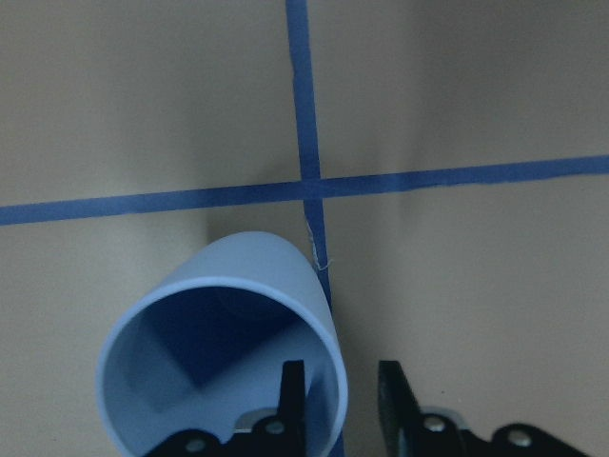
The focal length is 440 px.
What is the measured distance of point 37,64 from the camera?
0.693 ft

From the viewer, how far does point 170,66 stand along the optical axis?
0.696 feet

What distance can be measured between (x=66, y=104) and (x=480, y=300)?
23.7cm

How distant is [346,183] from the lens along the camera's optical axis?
0.742 feet

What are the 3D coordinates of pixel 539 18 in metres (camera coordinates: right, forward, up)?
(0.110, 0.208, 0.100)

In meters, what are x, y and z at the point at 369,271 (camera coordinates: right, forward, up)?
(0.034, 0.238, -0.022)

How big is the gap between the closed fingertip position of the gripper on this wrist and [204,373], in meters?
0.063

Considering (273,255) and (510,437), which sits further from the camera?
(273,255)

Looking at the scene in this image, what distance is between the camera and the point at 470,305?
0.243 meters

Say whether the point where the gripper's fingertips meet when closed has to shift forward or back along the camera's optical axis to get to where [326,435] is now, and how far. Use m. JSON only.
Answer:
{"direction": "back", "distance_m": 0.021}

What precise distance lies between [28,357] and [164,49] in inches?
7.30

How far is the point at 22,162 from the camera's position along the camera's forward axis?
8.76 inches

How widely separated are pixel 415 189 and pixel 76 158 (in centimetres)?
17.3

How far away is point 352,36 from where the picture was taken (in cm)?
20.9

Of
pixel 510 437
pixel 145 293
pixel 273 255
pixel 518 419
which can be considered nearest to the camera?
pixel 510 437

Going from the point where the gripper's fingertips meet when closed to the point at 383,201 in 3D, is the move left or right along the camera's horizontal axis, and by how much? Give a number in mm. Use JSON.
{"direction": "right", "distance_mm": 27}

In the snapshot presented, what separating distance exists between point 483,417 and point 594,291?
95 mm

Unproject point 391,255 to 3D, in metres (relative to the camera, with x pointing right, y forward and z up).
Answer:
(0.045, 0.236, -0.014)

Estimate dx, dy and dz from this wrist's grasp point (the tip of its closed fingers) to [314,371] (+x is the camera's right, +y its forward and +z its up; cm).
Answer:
(-0.9, 1.7, 0.1)

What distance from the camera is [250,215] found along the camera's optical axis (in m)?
0.230

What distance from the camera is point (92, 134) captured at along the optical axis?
0.720ft

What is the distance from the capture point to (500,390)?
25.6cm

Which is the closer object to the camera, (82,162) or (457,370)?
(82,162)

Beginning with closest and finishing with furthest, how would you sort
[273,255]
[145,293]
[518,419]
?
[273,255], [145,293], [518,419]

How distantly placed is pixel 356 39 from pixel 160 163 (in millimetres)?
114

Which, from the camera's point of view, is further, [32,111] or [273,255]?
[32,111]

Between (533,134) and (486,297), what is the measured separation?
89 millimetres
